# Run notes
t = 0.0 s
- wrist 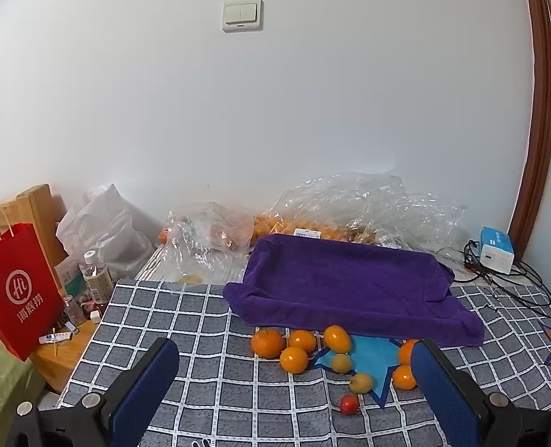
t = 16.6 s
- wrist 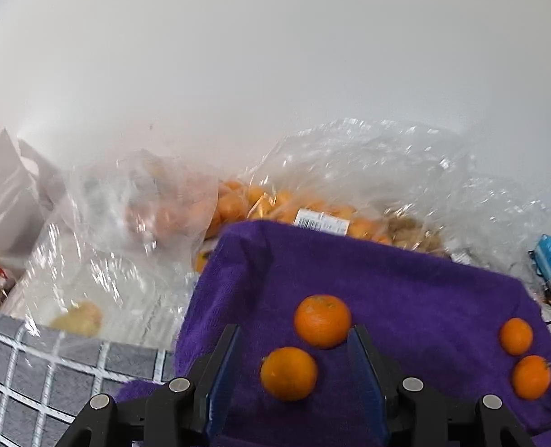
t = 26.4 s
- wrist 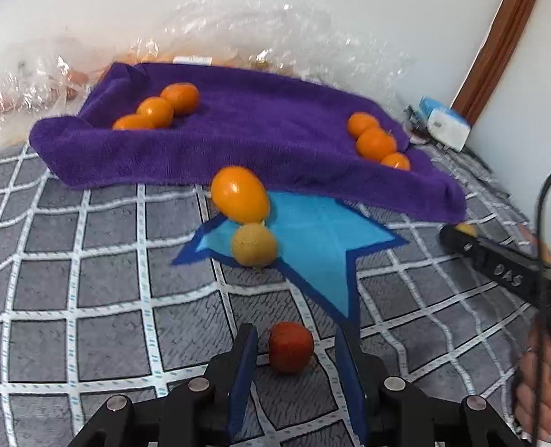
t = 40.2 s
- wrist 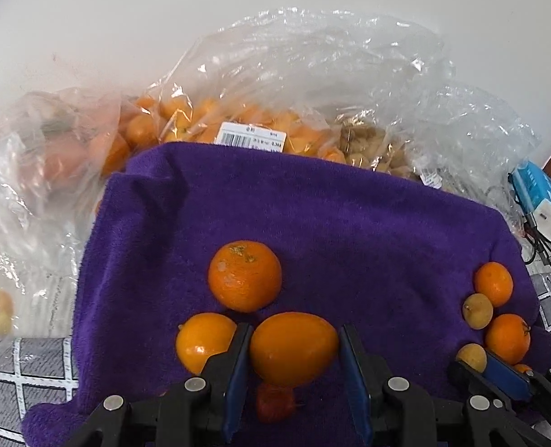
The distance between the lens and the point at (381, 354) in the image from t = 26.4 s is 13.0cm.
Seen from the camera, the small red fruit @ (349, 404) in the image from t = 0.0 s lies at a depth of 24.0cm.
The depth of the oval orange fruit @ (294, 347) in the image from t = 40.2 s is 9.6cm.
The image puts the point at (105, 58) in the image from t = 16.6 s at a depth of 29.9cm.
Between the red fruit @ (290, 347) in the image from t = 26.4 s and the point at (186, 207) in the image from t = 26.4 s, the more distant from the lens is the point at (186, 207) in the image from t = 26.4 s.
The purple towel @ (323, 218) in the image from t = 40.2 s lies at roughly 21.2cm from the camera.
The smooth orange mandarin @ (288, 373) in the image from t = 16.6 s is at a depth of 14.2cm.
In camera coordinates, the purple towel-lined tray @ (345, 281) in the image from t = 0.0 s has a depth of 46.9cm.
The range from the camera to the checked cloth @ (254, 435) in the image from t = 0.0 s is 21.9cm.
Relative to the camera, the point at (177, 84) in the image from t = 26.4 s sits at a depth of 24.3cm.
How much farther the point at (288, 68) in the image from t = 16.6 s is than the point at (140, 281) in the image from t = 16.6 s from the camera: 11.1cm.
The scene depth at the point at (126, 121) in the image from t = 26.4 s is 18.0cm.
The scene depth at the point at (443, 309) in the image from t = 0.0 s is 37.2cm.
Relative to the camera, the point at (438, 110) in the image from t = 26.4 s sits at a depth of 43.0cm.
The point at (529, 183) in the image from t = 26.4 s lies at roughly 42.1cm from the camera.
